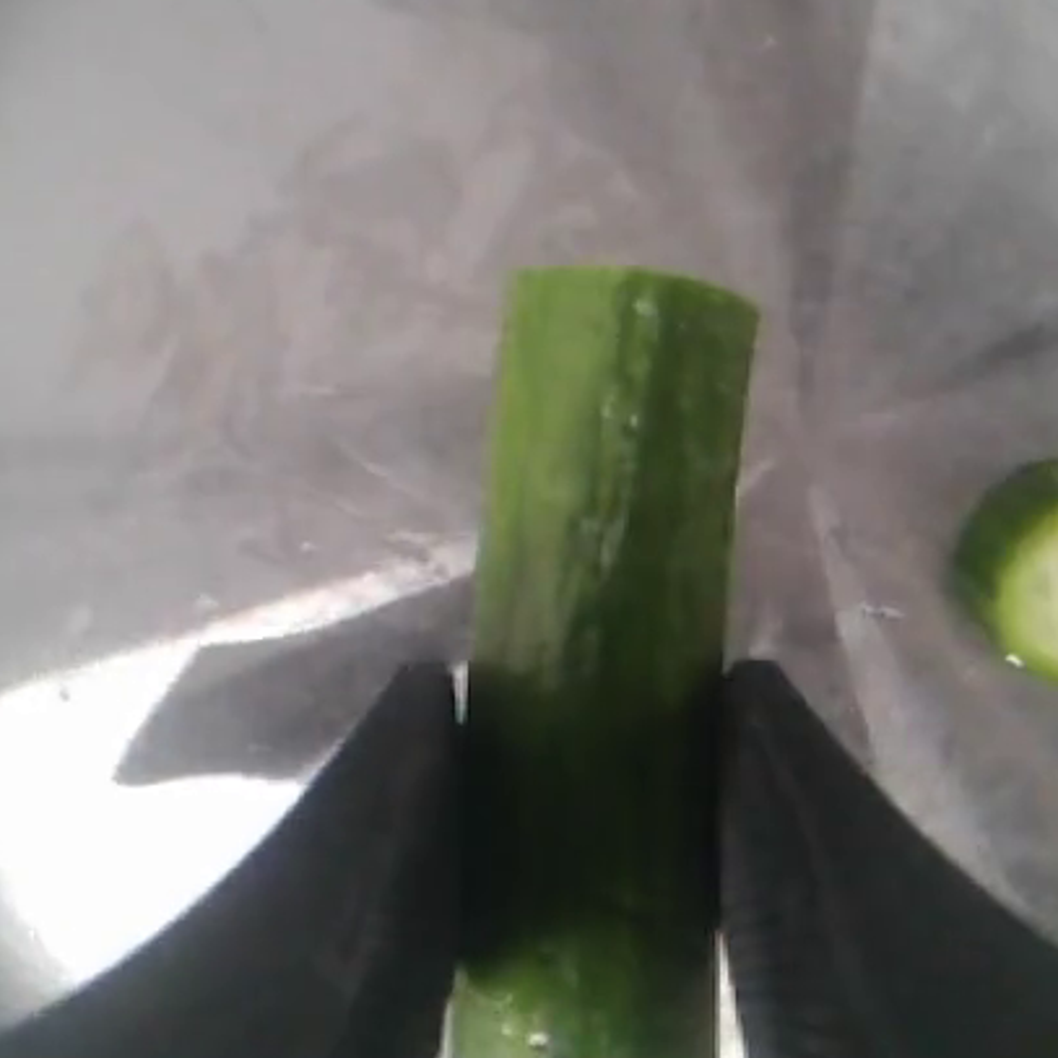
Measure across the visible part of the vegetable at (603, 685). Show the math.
True size: about 2.1 cm
Edges: (468, 677), (715, 692)
Apparent size = sqrt((715 - 468)^2 + (692 - 677)^2) = 247 px
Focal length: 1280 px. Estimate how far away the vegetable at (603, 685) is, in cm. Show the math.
Depth = focal length * true size / apparent size = 1280 * 2.1 / 247 = 10.9 cm
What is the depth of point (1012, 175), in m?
0.160
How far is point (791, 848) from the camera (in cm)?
8.5
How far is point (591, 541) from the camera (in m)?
0.108
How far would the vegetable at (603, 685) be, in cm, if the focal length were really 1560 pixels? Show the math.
Depth = focal length * true size / apparent size = 1560 * 2.1 / 247 = 13.3 cm
